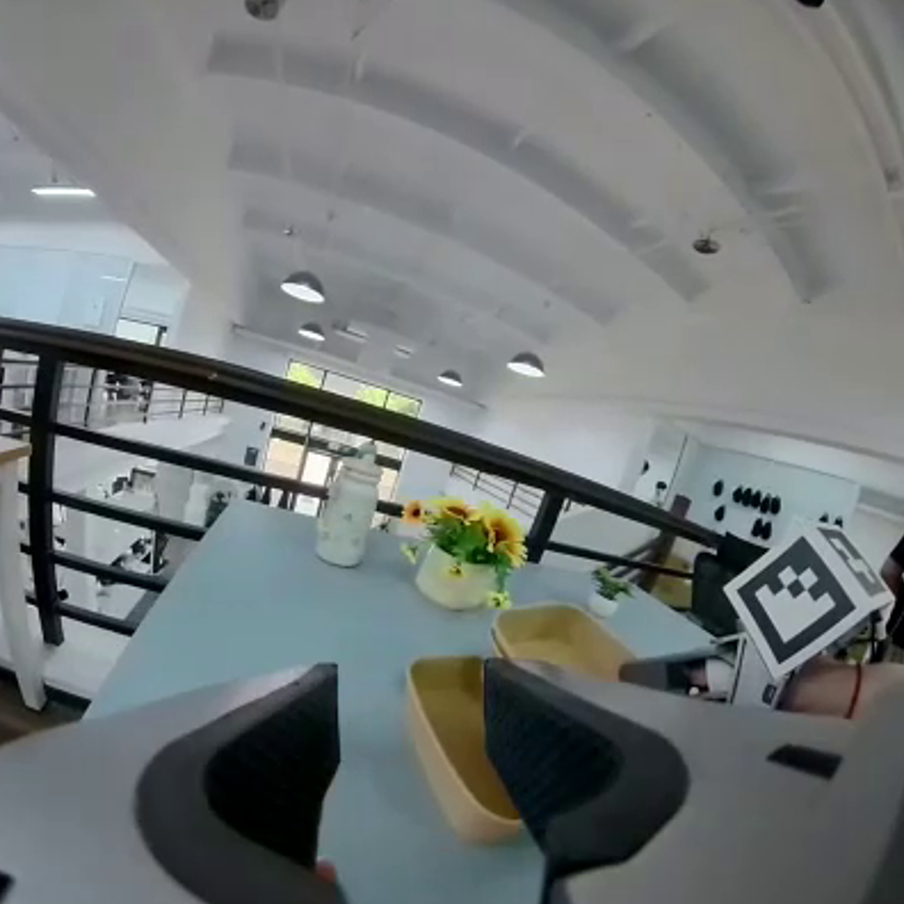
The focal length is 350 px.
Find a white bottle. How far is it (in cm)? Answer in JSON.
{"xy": [350, 505], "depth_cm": 51.2}
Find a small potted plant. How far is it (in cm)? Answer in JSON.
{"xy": [608, 587], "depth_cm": 65.4}
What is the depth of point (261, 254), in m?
4.260
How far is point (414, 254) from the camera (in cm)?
399.5
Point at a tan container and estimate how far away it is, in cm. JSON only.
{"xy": [562, 635], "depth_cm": 31.0}
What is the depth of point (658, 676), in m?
0.204
